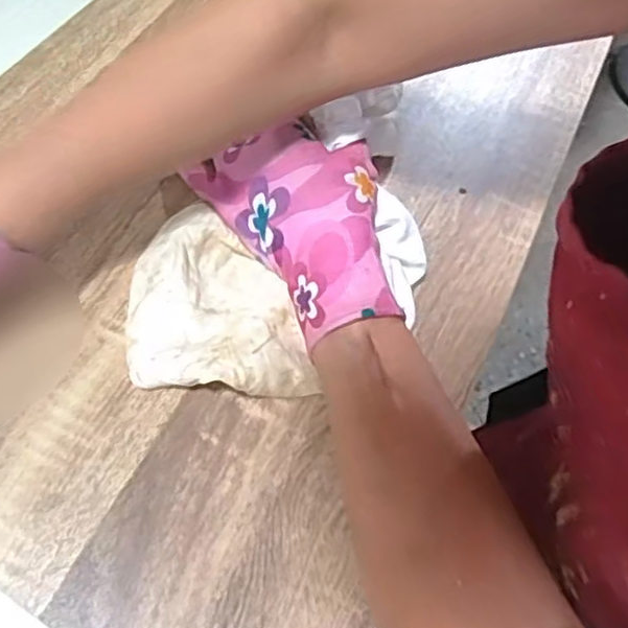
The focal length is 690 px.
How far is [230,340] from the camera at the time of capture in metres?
0.357

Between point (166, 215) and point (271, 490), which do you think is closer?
point (271, 490)

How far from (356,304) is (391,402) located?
48 millimetres

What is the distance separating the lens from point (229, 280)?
0.393 metres

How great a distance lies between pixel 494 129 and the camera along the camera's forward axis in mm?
493

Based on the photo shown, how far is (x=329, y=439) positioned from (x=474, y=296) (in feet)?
0.412

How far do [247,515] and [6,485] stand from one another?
0.117 m

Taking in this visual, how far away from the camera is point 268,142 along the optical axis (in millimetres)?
379

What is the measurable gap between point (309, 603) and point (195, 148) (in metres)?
0.214

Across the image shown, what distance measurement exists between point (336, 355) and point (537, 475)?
22.9cm

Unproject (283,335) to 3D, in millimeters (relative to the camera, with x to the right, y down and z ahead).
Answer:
(-18, 10, 378)

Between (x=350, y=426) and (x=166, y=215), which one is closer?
(x=350, y=426)

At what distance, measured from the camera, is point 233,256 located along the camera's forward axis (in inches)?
15.85

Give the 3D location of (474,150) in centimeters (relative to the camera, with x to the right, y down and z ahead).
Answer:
(10.9, -11.4, 48.2)

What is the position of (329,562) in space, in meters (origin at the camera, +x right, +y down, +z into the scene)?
(0.004, 0.112, 0.344)

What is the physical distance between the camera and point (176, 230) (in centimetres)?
38.5

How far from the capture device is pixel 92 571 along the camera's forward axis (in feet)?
1.060

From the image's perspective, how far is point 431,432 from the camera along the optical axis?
1.083 ft

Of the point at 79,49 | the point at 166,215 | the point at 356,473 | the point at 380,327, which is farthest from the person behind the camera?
the point at 79,49

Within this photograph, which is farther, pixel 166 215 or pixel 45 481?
pixel 166 215

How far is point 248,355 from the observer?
0.354m

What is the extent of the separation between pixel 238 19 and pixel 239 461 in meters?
0.216

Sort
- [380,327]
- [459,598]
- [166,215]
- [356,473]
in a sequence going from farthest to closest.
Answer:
1. [166,215]
2. [380,327]
3. [356,473]
4. [459,598]
